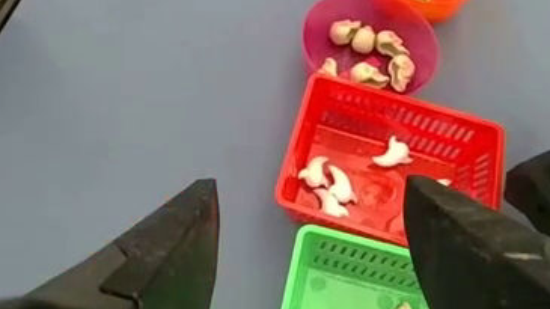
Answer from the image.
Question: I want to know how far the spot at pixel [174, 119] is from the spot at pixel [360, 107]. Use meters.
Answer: Approx. 0.157m.

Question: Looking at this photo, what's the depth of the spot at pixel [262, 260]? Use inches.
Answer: Approx. 14.5in.

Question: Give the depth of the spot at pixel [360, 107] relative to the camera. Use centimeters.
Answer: Approx. 39.2cm.

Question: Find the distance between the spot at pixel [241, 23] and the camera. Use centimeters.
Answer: Approx. 46.2cm.

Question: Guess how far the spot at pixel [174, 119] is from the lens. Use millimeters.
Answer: Approx. 413mm.

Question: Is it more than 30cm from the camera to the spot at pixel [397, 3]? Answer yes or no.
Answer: Yes.

